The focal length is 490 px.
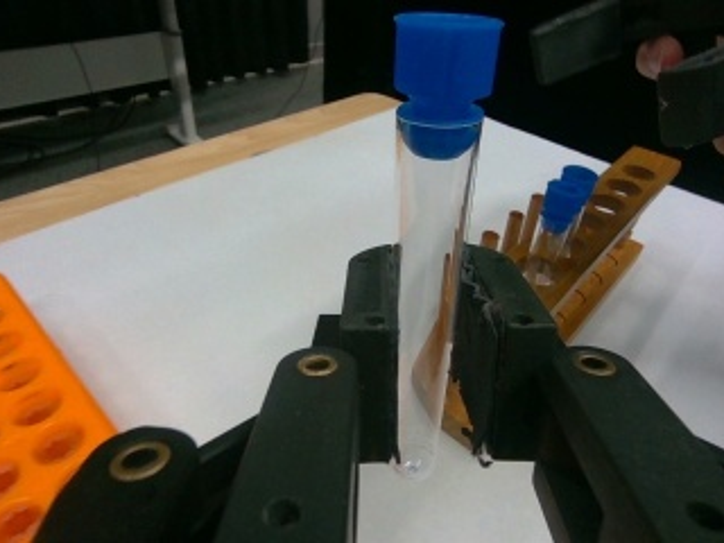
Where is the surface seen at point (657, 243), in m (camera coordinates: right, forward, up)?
(0.254, 0.412, 0.024)

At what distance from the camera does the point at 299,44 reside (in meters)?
2.574

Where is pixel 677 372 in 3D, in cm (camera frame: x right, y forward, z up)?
(19.7, 29.8, -6.3)

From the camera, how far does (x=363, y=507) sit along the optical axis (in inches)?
8.78

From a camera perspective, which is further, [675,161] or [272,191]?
[272,191]

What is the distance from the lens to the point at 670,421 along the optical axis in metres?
0.059

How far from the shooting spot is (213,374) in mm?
278

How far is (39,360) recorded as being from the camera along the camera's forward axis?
8.59 inches

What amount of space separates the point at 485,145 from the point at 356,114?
0.183m

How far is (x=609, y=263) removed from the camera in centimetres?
36.1

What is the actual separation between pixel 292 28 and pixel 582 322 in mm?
2571

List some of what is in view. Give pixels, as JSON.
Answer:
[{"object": "clear tube", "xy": [428, 281]}]

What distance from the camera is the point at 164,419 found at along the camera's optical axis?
0.832 ft

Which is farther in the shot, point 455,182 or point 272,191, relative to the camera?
point 272,191

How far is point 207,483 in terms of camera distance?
0.212 ft

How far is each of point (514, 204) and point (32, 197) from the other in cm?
43.0

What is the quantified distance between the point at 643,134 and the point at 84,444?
3.291 ft

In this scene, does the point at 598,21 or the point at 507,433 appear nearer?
the point at 507,433
